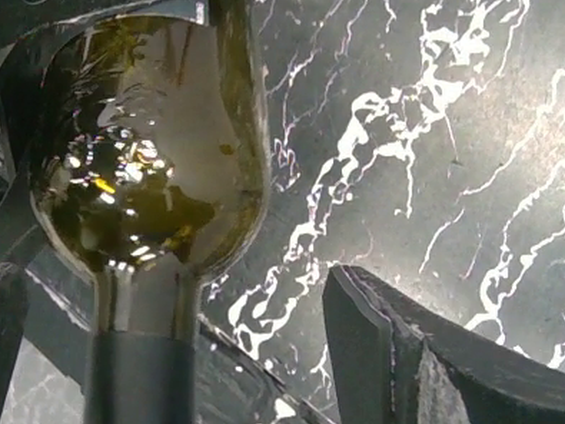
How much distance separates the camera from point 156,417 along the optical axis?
5.98 inches

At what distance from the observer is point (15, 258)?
0.22 meters

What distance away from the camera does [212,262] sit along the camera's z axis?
17.9cm

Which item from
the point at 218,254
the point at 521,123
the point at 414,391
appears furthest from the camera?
the point at 521,123

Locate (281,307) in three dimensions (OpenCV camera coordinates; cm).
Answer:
(-0.3, 7.2, 47.7)

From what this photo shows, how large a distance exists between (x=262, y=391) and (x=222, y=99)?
13.64 inches

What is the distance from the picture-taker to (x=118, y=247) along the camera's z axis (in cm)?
16.5

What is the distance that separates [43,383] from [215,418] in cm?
17.2

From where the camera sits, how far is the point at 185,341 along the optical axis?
0.17 m

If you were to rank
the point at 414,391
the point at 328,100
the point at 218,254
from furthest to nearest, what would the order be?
the point at 328,100, the point at 218,254, the point at 414,391

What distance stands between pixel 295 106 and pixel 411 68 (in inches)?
3.39

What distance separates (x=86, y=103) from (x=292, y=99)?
12.02 inches

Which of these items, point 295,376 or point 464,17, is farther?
point 295,376

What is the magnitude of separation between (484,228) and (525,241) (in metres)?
0.03

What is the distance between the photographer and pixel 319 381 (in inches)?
18.52

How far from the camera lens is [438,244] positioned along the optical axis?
44.2 centimetres

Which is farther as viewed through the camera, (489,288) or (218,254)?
(489,288)

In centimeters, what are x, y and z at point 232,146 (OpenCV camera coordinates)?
(-1.5, -1.9, 18.2)

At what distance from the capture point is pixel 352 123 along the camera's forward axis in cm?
45.6

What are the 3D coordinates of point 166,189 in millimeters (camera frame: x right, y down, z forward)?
(-32, -6, 169)

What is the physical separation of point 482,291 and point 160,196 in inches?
12.54

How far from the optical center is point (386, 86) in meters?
0.45
